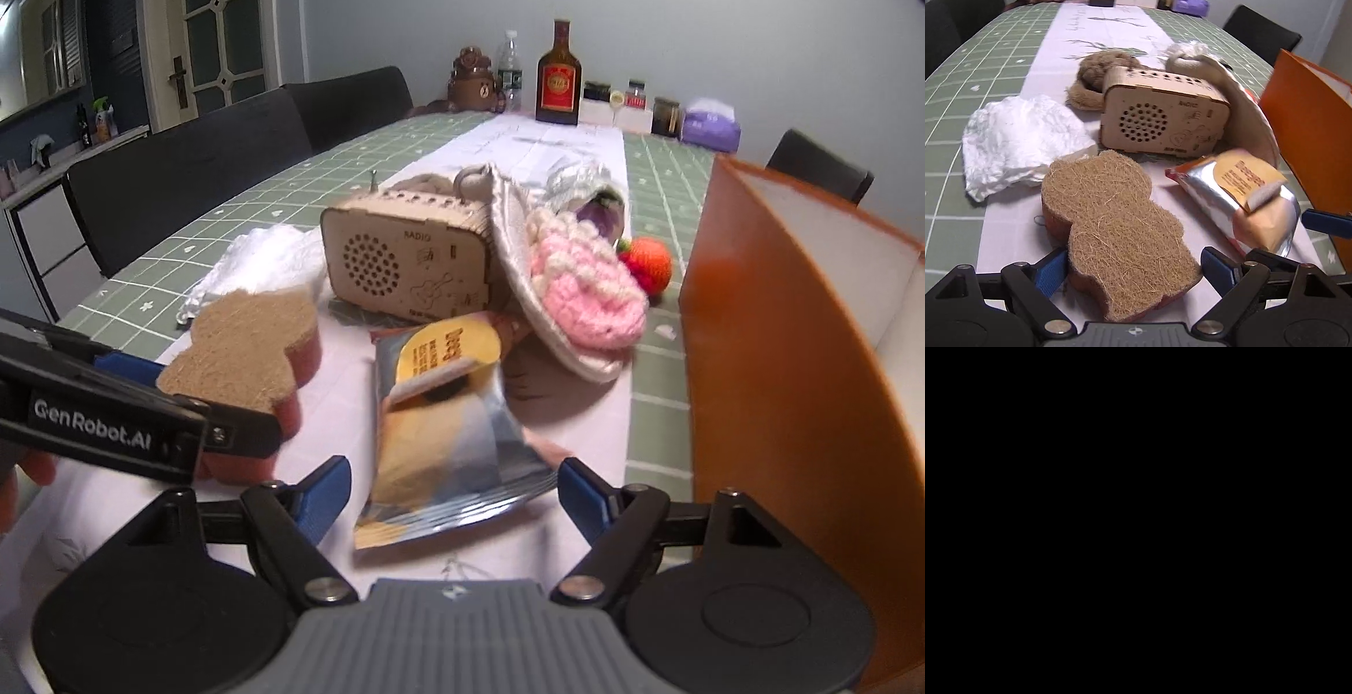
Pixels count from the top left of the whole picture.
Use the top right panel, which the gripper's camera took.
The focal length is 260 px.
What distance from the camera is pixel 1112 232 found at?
139 millimetres

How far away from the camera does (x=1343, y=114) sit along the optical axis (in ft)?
0.674

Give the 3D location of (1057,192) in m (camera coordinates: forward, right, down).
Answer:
(0.157, -0.051, 0.011)

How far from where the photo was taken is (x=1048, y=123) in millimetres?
234

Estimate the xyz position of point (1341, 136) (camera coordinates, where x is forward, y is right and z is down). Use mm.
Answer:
(211, 215, -44)

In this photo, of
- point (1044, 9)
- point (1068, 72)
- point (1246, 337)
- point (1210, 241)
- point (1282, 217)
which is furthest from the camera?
point (1044, 9)

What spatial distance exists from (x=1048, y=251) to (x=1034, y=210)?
0.037 m

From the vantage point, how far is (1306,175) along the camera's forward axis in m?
0.264

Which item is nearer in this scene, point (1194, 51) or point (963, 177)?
point (963, 177)

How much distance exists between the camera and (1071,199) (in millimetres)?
154

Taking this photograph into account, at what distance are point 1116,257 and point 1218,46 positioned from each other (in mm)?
678

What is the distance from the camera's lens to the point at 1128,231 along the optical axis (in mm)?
140

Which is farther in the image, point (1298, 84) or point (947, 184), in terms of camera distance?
point (1298, 84)

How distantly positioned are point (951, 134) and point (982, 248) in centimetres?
15.2

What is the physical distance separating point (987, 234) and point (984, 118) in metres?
0.123

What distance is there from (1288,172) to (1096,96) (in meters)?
0.248

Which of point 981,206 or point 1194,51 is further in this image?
point 1194,51

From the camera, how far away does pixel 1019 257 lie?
158 millimetres

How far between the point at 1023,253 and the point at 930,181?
0.123m

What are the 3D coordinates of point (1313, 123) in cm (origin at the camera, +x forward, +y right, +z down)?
(24.9, 20.5, -6.3)

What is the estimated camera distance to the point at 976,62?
0.356m

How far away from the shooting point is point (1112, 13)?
2.328 feet

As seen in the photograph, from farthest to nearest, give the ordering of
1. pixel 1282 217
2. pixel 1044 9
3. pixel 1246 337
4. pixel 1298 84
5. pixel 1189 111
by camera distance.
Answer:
pixel 1044 9 → pixel 1298 84 → pixel 1189 111 → pixel 1282 217 → pixel 1246 337
